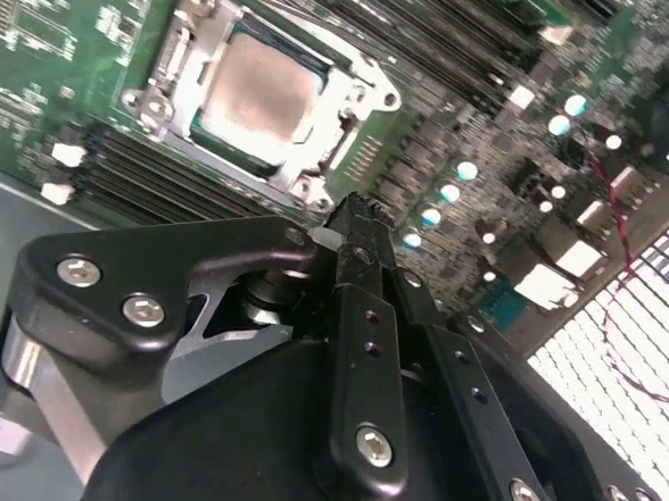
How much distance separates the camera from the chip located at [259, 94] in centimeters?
Approx. 18.1 cm.

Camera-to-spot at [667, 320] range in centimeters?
Approx. 16.3 cm.

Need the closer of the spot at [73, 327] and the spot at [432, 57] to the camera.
The spot at [73, 327].

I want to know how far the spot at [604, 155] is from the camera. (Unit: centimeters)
Approx. 19.6 cm.

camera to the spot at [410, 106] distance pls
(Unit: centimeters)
Approx. 19.1 cm.

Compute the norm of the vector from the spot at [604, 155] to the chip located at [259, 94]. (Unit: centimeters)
Approx. 14.9 cm.

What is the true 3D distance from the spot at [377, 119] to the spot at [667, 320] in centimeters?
Approx. 13.5 cm.

